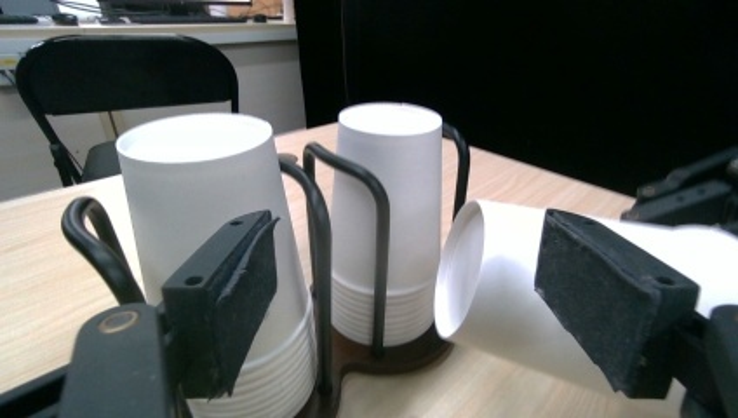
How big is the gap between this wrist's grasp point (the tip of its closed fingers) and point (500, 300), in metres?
0.037

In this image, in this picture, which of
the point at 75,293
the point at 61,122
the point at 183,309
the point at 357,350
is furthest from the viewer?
the point at 61,122

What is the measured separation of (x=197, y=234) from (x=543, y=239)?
0.359 feet

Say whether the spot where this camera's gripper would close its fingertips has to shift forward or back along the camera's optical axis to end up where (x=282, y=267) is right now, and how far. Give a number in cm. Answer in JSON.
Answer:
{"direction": "forward", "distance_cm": 4.4}

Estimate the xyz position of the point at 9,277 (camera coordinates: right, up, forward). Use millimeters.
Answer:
(-284, -54, 296)

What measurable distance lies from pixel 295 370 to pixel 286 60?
174.7 cm

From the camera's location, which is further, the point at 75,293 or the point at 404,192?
the point at 75,293

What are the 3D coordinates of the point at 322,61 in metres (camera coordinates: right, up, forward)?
(-0.182, 0.577, 1.477)

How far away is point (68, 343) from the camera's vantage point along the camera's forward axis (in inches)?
9.51

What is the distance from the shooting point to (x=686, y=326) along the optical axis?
2.44 inches

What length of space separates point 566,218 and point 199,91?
1.029 m

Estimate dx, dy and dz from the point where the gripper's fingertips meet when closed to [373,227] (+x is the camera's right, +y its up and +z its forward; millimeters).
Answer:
(-8, -2, 81)

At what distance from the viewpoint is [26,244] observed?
1.099 ft

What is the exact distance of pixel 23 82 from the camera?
779 mm

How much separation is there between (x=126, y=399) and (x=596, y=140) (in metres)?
1.174

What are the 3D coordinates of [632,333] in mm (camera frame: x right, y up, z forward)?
(45, -21, 65)

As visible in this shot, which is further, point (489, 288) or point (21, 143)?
point (21, 143)

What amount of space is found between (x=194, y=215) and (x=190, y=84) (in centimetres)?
93.9

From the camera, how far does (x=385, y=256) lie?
190 millimetres

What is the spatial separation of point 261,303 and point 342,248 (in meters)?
0.124

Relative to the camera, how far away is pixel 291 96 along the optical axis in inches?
71.16

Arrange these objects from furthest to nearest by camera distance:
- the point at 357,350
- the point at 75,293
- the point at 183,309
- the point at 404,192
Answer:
the point at 75,293
the point at 357,350
the point at 404,192
the point at 183,309

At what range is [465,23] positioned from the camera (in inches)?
46.27

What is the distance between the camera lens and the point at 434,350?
0.234m

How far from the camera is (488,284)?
4.61 inches

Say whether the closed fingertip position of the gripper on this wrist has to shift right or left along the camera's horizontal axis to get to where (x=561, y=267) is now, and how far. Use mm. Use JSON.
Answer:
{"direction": "right", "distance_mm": 34}

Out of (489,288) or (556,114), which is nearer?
(489,288)
